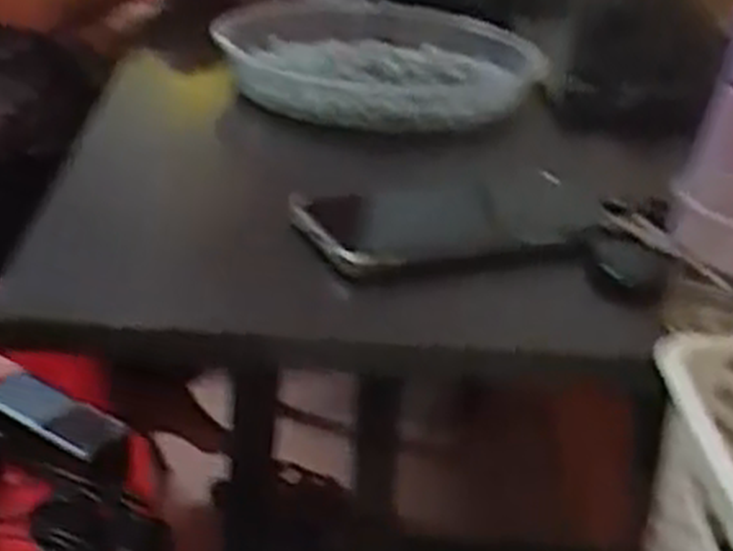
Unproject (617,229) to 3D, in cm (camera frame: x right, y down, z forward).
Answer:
(13.1, -2.2, 56.3)

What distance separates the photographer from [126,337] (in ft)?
1.518

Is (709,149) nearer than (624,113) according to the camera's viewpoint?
Yes

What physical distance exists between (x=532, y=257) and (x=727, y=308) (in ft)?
0.339

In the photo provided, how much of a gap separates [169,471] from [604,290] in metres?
0.982

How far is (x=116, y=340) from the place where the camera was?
0.465 meters

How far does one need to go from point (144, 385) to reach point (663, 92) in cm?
80.5

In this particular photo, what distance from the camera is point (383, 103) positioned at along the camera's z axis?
0.726 meters

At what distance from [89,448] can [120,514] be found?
125mm

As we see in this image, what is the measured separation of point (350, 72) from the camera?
30.00 inches

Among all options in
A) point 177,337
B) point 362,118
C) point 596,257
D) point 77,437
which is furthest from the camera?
point 77,437

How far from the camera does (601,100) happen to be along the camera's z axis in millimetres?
777

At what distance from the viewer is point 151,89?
2.815 feet

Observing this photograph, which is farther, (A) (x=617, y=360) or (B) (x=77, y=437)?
(B) (x=77, y=437)

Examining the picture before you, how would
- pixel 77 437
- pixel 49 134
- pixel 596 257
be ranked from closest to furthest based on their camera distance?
pixel 596 257
pixel 77 437
pixel 49 134

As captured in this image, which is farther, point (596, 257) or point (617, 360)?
point (596, 257)

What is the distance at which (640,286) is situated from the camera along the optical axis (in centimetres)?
53.6

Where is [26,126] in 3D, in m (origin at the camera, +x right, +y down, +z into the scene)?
(-0.369, -0.160, 1.137)

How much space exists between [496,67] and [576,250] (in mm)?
298

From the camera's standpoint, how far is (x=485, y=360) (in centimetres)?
47.8

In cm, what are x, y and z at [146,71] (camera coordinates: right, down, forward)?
(-17.7, -16.2, 85.1)

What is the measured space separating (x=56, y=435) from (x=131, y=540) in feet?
0.504

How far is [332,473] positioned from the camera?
1501mm
